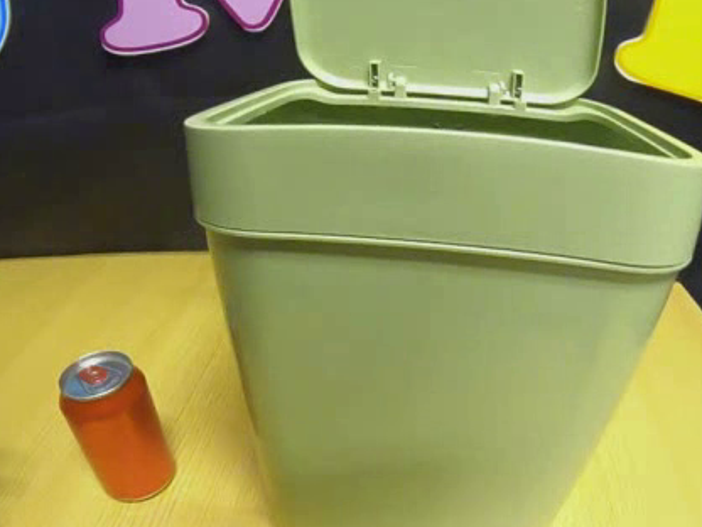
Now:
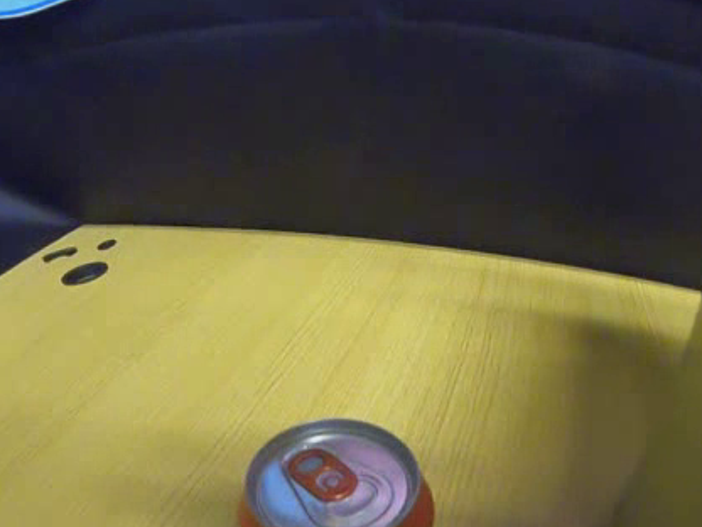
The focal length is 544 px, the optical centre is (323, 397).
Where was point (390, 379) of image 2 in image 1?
[181, 347]
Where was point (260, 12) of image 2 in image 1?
[76, 101]
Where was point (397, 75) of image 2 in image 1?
[170, 137]
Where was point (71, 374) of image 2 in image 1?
out of view
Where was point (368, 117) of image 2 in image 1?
[157, 167]
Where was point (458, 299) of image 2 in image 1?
hidden
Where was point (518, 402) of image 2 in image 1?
hidden
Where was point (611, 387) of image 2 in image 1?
hidden
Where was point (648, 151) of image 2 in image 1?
hidden
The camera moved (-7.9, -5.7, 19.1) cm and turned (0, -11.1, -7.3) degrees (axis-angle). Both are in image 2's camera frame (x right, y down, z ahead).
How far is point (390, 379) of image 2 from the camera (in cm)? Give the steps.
In image 1: (181, 347)
Lens distortion: too large to triangulate
Estimated depth ≈ 36.3 cm
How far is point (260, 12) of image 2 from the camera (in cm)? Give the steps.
In image 1: (76, 101)
Lens distortion: too large to triangulate
Estimated depth ≈ 31.7 cm
